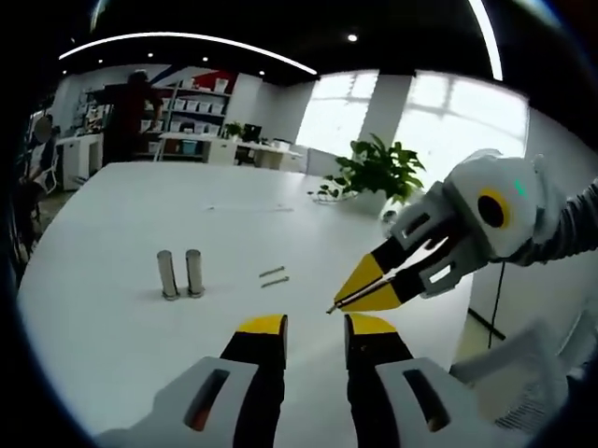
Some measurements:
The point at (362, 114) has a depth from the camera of 293.5 centimetres.
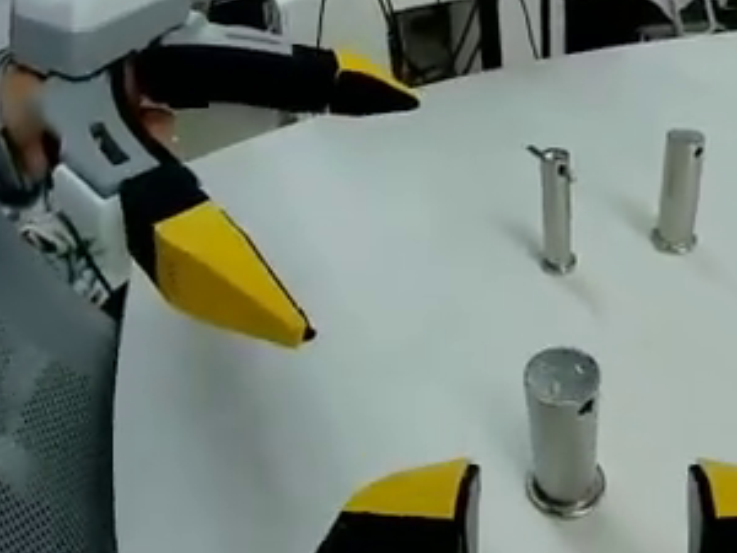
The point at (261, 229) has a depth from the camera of 34.8 centimetres.
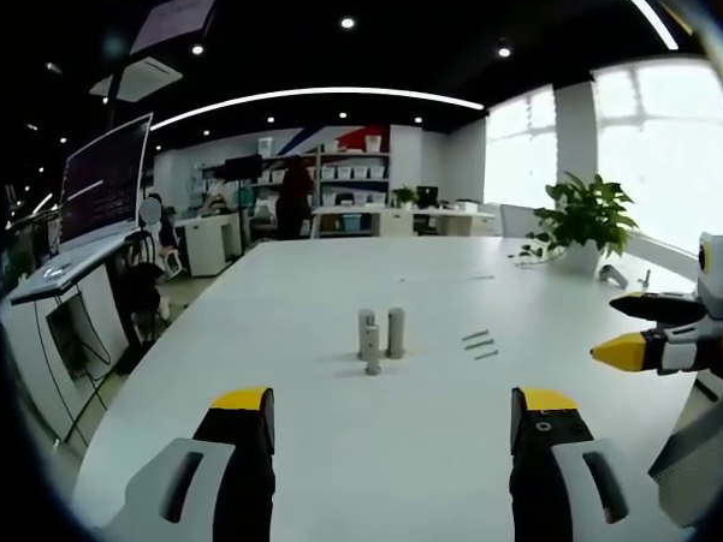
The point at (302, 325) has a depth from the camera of 40.0 centimetres.
